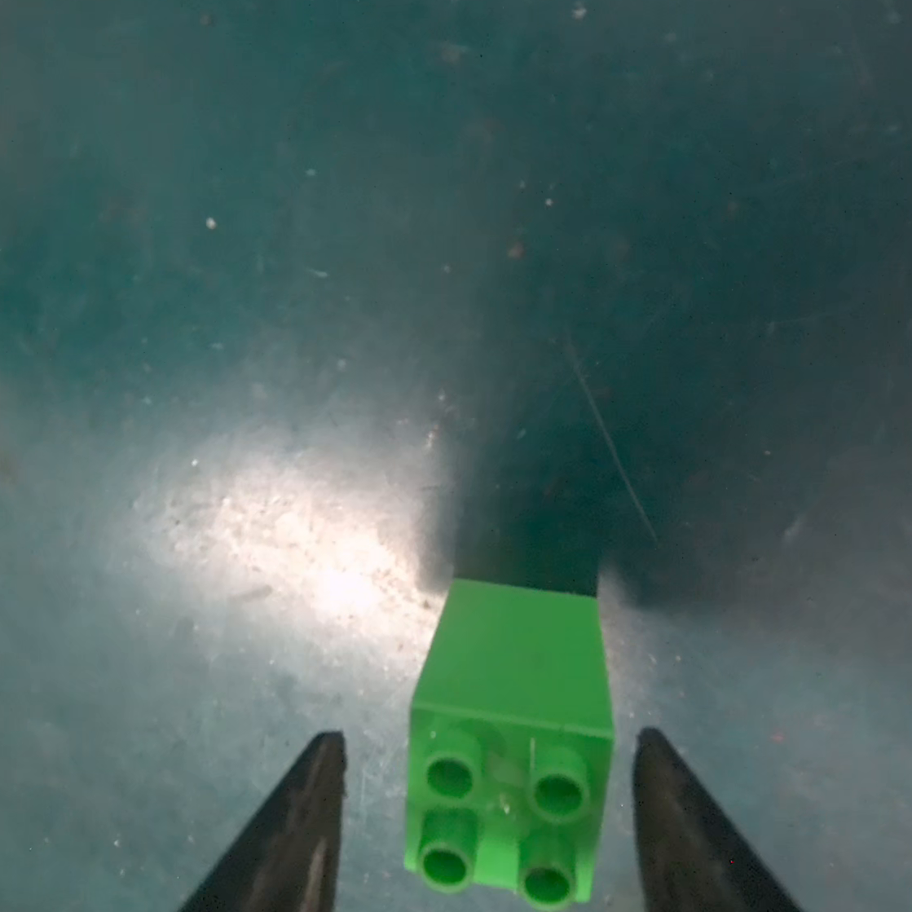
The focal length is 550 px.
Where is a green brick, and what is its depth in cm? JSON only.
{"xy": [511, 651], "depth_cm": 9.6}
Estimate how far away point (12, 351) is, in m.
0.126
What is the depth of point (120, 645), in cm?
14.2
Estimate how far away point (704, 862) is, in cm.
6.7
